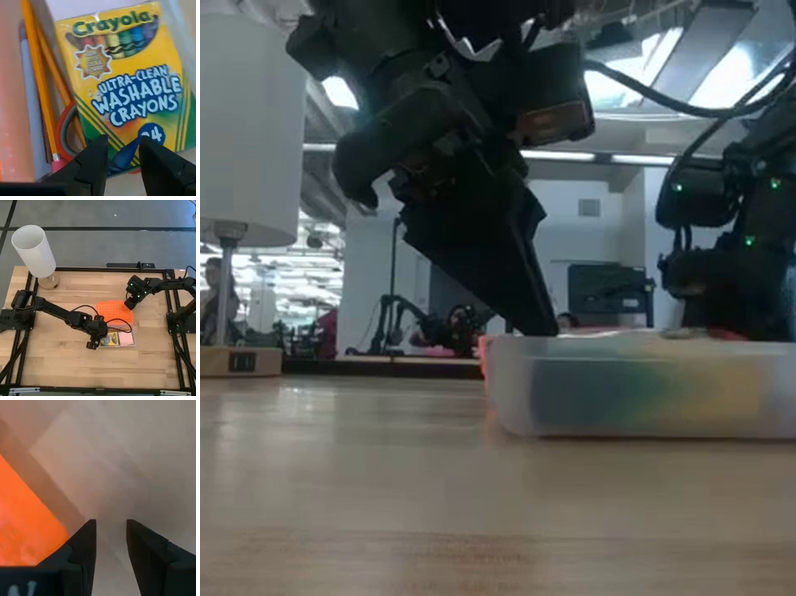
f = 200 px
Is 8 cm more than the distance from the fingertips to the green-and-yellow crayon box at (128, 85)? Yes or no? Yes
Would the gripper still be short of the blue-grey pen at (30, 91) after advancing 2 cm in the direction it points? Yes or no? Yes
Is the gripper more to the left than the blue-grey pen at (30, 91) is? Yes or no? No
Please report the up or down distance, in the wrist camera image, between the gripper's pointing line and the blue-grey pen at (30, 91). I need it in centimetres. 1.8 up
